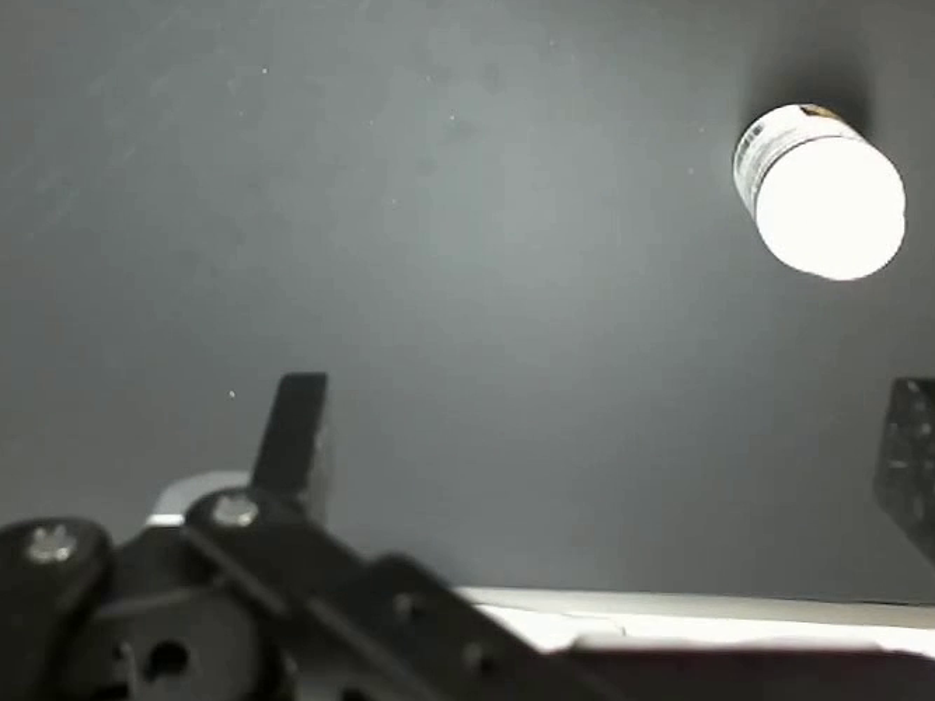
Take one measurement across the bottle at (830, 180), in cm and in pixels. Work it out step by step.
Physical size ≈ 5.6 cm
Opposite edges: (766, 245), (870, 141)
Size in pixels = √((870 − 766)² + (245 − 141)²) = 147 px
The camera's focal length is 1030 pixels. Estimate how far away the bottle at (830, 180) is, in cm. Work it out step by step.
Distance from the camera = focal length × physical size ÷ size in pixels = 1030 × 5.6 ÷ 147 = 39.2 cm
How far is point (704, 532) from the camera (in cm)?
58.4
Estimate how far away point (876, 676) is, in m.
0.09
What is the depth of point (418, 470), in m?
0.59
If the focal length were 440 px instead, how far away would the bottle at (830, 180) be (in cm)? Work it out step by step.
Distance from the camera = focal length × physical size ÷ size in pixels = 440 × 5.6 ÷ 147 = 16.8 cm
